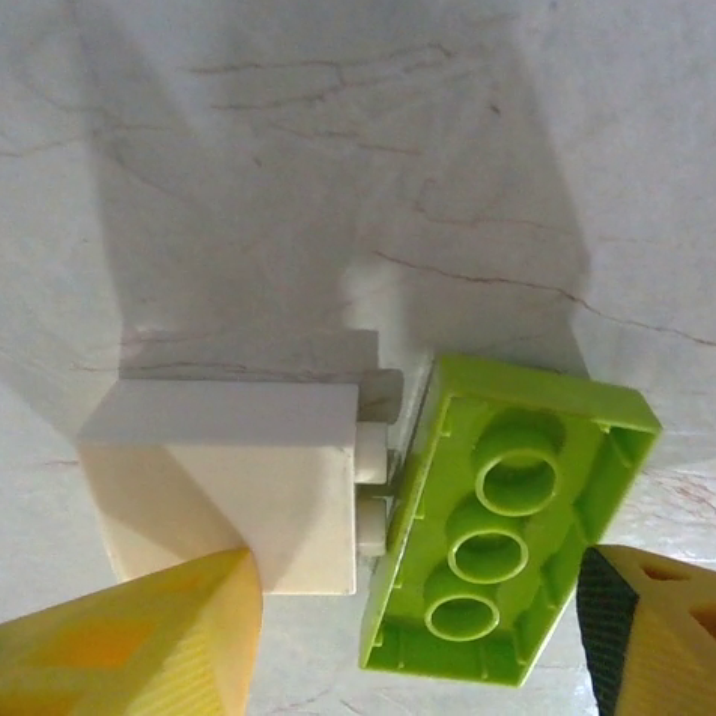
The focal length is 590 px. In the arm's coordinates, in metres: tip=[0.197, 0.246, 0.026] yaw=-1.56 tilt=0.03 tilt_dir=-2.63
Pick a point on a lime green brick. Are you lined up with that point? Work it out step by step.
Lime green brick: pixel (527, 456)
Where the gripper would land: (419, 536)
Offset right in the picture ≈ 0.016 m
Offset up in the picture ≈ 0.018 m
Picture right, in the arm's axes = (cos(yaw), sin(yaw)) = (cos(-1.56), sin(-1.56)) = (0.011, -1.000)
Picture up, in the arm's axes = (-sin(yaw), cos(yaw)) = (1.000, 0.011)
Move = offset right × picture right + offset up × picture up = 0.016 × (0.011, -1.000) + 0.018 × (1.000, 0.011) = (0.018, -0.016) m
Goal = tip + move = (0.197, 0.246) + (0.018, -0.016) = (0.215, 0.230) m
Distance to move = √(0.018² + (-0.016)²) = 0.024 m
Lined up (within 0.02 m)? 0.024 ≥ 0.02, so no
